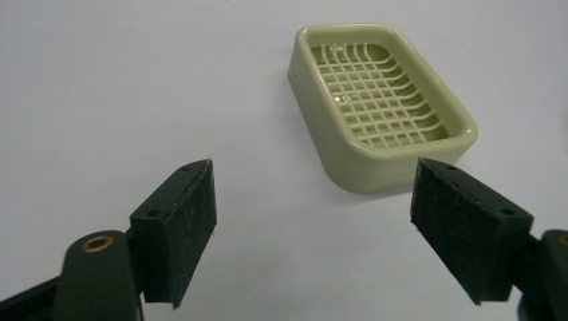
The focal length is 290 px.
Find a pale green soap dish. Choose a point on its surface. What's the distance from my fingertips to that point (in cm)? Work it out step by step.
Where the fingertips would meet: at (308, 179), depth ≈ 11.4 cm
Pale green soap dish: at (387, 117), depth ≈ 18.4 cm
Ahead = object depth - fingertip depth = 18.4 - 11.4 = 7.0 cm
Right of the fingertips ≈ 5.6 cm
Down from the fingertips ≈ -3.5 cm
Total distance = √(ahead² + right² + down²) = √(7.0² + 5.6² + (-3.5)²) = 9.6 cm
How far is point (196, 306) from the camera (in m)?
0.124
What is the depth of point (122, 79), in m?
0.199
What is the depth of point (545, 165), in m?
0.200
